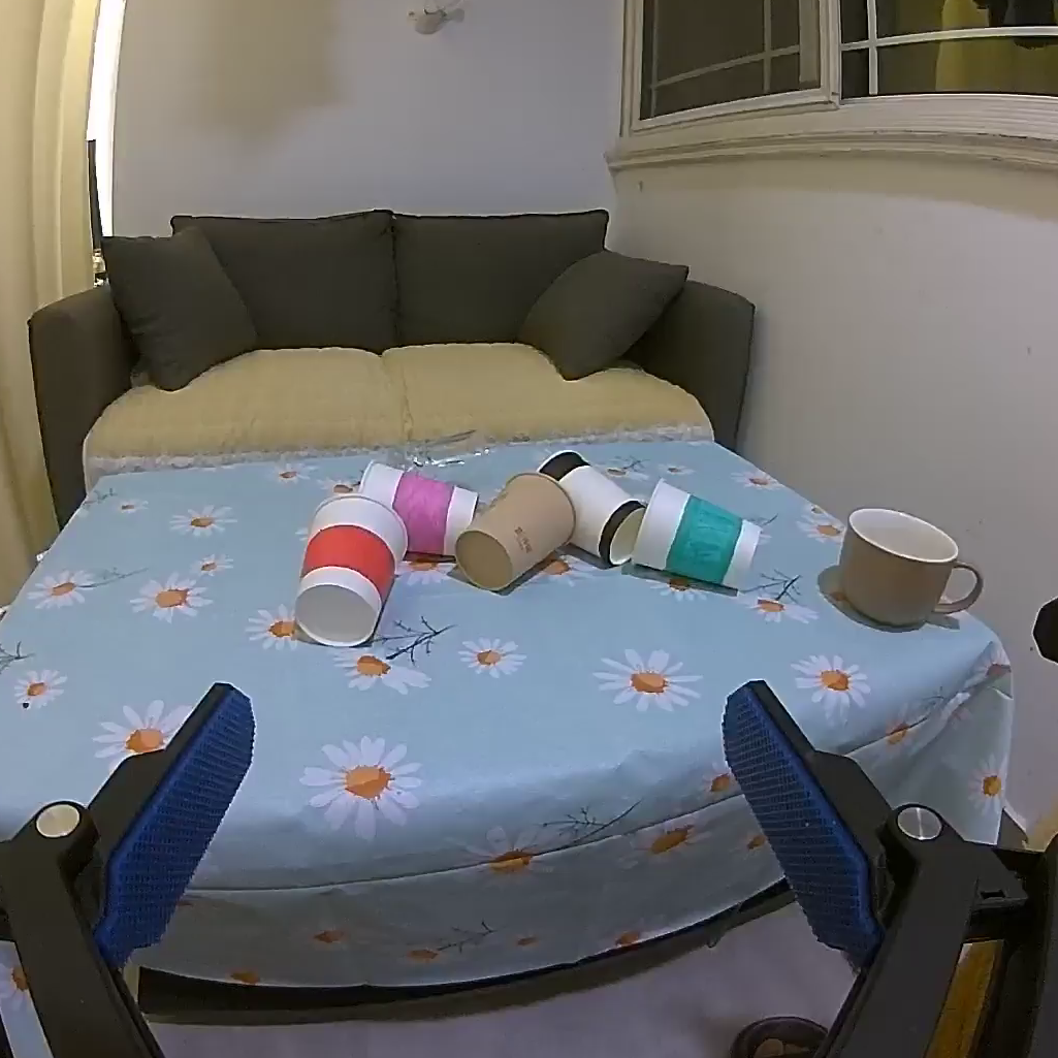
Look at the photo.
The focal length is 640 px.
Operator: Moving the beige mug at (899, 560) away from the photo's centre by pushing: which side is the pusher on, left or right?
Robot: left
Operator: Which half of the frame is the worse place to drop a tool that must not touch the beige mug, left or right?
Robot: right
